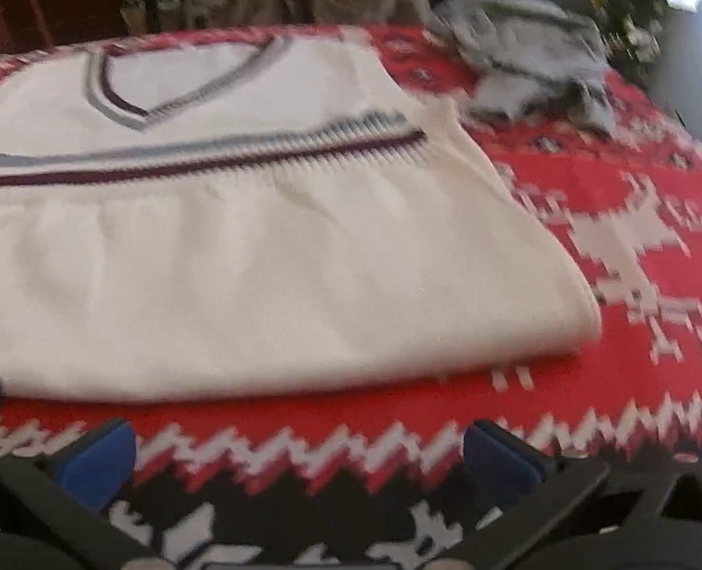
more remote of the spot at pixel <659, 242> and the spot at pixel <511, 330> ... spot at pixel <659, 242>
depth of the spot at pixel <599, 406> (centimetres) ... 17.6
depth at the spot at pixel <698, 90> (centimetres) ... 105.7
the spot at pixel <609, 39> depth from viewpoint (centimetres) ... 120.8
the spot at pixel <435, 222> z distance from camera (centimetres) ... 23.8
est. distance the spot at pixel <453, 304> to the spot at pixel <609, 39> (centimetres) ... 141.9
